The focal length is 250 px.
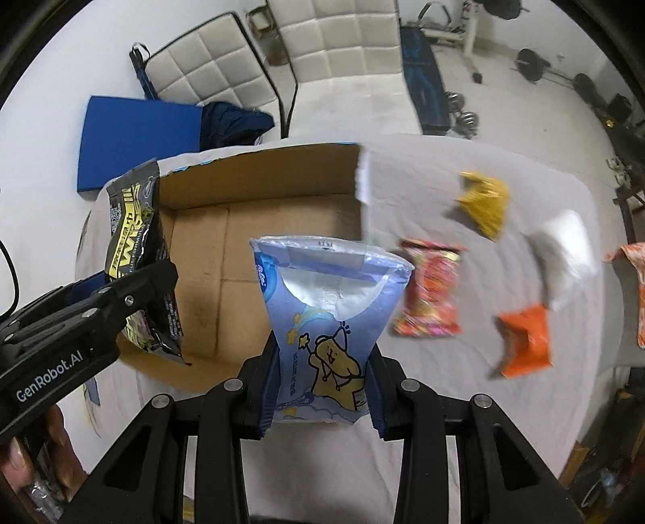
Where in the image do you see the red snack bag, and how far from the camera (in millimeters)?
(431, 290), 250 millimeters

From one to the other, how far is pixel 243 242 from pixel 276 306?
9.90 inches

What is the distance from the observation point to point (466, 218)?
0.27 meters

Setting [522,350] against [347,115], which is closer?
[522,350]

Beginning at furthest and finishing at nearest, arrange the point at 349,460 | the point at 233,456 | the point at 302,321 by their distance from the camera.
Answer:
1. the point at 349,460
2. the point at 302,321
3. the point at 233,456

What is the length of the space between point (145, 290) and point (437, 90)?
55.02 inches

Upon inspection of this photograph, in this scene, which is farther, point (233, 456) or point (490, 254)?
point (490, 254)

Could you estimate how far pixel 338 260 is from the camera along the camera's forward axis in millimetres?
95

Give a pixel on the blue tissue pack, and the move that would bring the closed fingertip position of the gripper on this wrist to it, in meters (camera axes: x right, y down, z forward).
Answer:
(323, 323), offset (0.000, -0.017, -0.031)

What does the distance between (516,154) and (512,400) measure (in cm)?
35.9

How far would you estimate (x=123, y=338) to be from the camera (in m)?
0.25

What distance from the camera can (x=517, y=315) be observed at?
23.4cm

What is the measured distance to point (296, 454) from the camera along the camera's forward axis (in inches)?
10.72

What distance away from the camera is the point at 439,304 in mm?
247

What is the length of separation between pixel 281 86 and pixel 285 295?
0.97 m

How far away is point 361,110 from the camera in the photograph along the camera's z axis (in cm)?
65.3

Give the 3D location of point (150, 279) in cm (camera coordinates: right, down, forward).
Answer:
(-10.2, 0.3, 12.3)

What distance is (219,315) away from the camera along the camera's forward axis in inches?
12.76

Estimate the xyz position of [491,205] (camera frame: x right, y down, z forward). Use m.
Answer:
(0.201, -0.081, 0.233)
